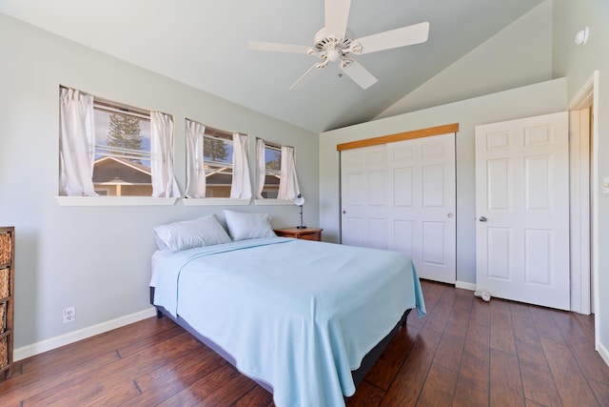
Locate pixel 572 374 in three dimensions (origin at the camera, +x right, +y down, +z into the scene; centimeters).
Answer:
(171, 109, 152)

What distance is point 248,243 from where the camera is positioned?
8.11 feet

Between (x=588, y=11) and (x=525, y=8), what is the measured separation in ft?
5.32

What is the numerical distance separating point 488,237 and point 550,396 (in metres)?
1.85

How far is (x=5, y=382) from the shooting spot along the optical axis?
1.49 m

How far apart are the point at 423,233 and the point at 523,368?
1995mm

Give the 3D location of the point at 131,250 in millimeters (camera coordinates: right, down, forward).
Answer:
(-1636, 442, 2254)

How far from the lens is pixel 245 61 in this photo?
8.45 ft

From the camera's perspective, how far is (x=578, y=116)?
242 centimetres

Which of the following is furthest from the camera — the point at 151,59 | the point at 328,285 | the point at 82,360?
the point at 151,59

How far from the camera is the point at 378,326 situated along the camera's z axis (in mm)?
1435

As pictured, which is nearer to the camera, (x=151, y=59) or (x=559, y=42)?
(x=151, y=59)

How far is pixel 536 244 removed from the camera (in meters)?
2.60

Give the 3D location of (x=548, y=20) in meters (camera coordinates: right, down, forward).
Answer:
(3.18, -2.38, 3.10)

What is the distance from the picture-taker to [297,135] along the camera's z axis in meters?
4.09

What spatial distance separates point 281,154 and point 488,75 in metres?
3.30

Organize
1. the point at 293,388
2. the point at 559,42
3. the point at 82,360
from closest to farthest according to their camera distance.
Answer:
1. the point at 293,388
2. the point at 82,360
3. the point at 559,42

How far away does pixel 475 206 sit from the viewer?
119 inches

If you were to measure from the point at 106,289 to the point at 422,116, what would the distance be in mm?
4214

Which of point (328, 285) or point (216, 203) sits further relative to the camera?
point (216, 203)

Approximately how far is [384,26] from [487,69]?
2.01 metres

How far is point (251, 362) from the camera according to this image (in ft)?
3.91

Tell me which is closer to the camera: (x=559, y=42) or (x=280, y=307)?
(x=280, y=307)
